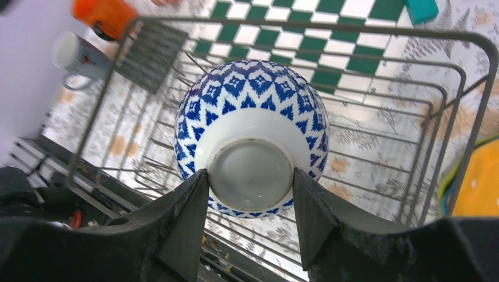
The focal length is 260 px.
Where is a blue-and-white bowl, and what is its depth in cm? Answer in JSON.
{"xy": [252, 123], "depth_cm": 13.8}
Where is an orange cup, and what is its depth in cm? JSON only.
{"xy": [106, 14], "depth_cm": 46.8}
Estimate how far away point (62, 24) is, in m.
0.642
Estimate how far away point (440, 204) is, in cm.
23.9
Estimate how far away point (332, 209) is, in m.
0.086
